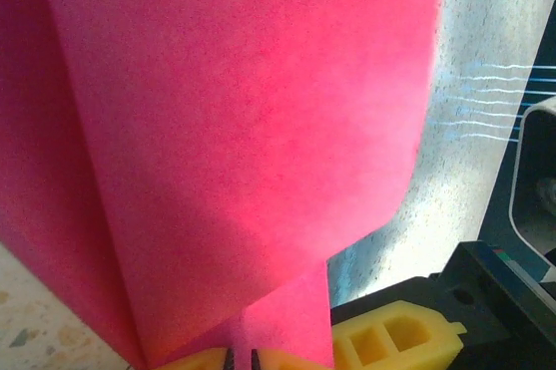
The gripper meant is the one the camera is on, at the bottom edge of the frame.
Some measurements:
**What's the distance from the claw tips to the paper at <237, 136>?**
0.05m

